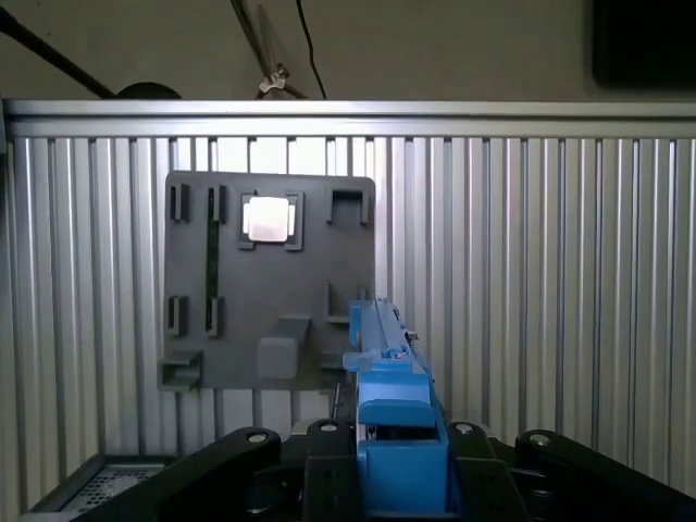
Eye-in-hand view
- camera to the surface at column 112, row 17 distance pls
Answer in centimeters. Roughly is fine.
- Its depth is about 122 centimeters.
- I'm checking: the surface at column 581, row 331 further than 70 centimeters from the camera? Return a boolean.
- False
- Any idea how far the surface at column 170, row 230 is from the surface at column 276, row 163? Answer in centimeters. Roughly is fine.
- Just about 12 centimeters.
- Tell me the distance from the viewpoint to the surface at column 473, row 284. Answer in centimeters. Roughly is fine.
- It's 44 centimeters away.
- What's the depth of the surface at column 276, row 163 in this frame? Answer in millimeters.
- Estimated at 434 millimeters.
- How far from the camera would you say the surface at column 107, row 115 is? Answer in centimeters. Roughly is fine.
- Roughly 42 centimeters from the viewpoint.
